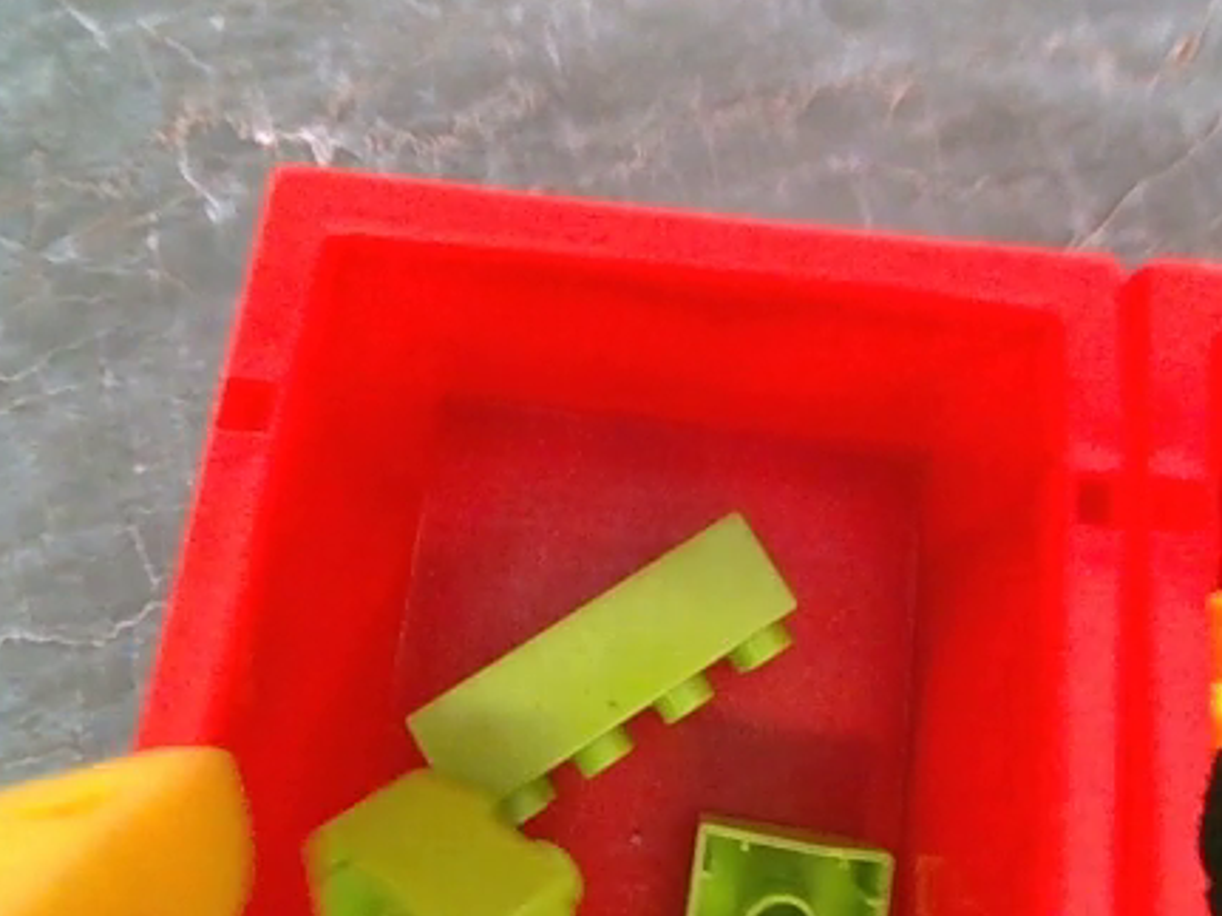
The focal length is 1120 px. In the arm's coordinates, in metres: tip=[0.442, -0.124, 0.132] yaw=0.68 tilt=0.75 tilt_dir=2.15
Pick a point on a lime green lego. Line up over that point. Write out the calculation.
Lime green lego: pixel (443, 911)
Going straight down, the gripper lands at: (662, 771)
Offset right in the picture ~ -0.030 m
Offset up in the picture ~ -0.015 m
Picture right, in the arm's axes = (cos(yaw), sin(yaw)) = (cos(0.68), sin(0.68)) = (0.778, 0.629)
Picture up, in the arm's axes = (-sin(yaw), cos(yaw)) = (-0.629, 0.778)
Move = offset right * picture right + offset up * picture up = -0.030 * (0.778, 0.629) + (-0.015) * (-0.629, 0.778) = (-0.014, -0.031) m
Goal = tip + move = (0.442, -0.124) + (-0.014, -0.031) = (0.428, -0.155) m
Distance to move = sqrt((-0.014)**2 + (-0.031)**2) = 0.034 m
Lined up before moving (within 0.02 m)? 0.034 >= 0.02, so no
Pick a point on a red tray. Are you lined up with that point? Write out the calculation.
Red tray: pixel (494, 395)
Going straight down, the gripper lands at: (662, 771)
Offset right in the picture ~ -0.033 m
Offset up in the picture ~ 0.070 m
Picture right, in the arm's axes = (cos(yaw), sin(yaw)) = (cos(0.68), sin(0.68)) = (0.778, 0.629)
Picture up, in the arm's axes = (-sin(yaw), cos(yaw)) = (-0.629, 0.778)
Move = offset right * picture right + offset up * picture up = -0.033 * (0.778, 0.629) + 0.070 * (-0.629, 0.778) = (-0.070, 0.034) m
Goal = tip + move = (0.442, -0.124) + (-0.070, 0.034) = (0.372, -0.090) m
Distance to move = sqrt((-0.070)**2 + 0.034**2) = 0.078 m
Lined up (within 0.02 m)? 0.078 >= 0.02, so no
